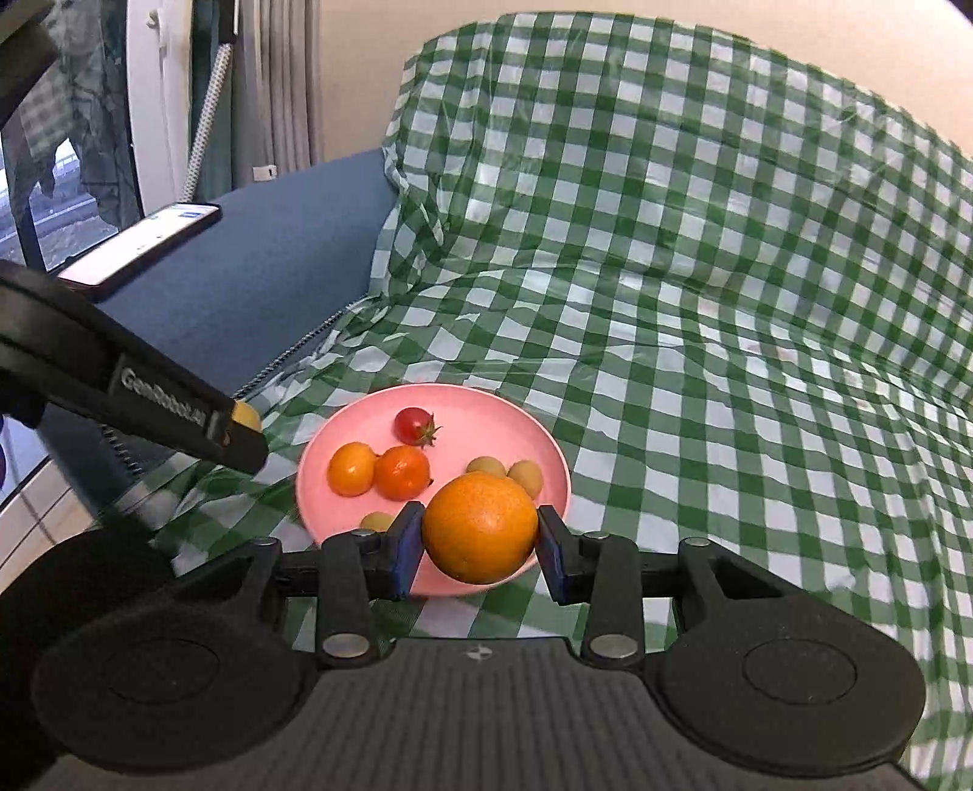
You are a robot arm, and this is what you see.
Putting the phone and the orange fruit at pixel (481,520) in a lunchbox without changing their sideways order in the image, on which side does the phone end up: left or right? left
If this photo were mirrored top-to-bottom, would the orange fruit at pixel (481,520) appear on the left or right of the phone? right
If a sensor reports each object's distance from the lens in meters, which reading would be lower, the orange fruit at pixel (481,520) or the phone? the orange fruit
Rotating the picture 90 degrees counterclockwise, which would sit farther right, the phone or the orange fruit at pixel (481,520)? the orange fruit
